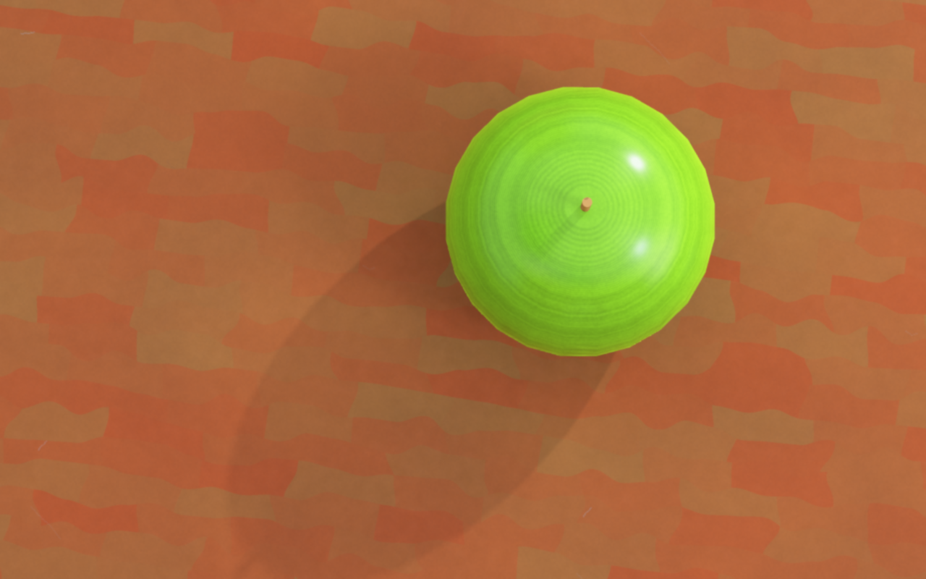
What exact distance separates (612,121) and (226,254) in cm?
12.5

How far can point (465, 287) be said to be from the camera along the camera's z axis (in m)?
0.65

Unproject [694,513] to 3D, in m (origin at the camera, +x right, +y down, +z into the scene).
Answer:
(0.065, 0.063, 0.687)

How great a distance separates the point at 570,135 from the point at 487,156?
0.077 feet

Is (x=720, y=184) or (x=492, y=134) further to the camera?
(x=720, y=184)

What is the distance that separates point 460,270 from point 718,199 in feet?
0.29

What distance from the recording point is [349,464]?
689mm

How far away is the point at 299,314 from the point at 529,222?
0.305ft

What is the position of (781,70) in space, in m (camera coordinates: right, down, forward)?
(0.091, -0.063, 0.698)

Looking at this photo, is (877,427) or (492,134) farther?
(877,427)

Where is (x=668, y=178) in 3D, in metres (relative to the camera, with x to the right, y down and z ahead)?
(0.053, -0.029, 0.634)

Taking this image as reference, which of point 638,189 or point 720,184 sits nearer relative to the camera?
point 638,189

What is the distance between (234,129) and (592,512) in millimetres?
149

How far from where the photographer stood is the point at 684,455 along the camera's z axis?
2.259 feet

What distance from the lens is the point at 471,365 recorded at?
69.1 centimetres

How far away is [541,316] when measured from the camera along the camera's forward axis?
0.64 meters

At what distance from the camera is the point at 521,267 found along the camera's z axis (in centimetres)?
63.2

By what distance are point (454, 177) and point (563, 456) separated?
90 mm

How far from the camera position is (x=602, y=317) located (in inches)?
25.03

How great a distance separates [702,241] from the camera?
644 millimetres

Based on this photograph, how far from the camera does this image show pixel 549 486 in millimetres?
688
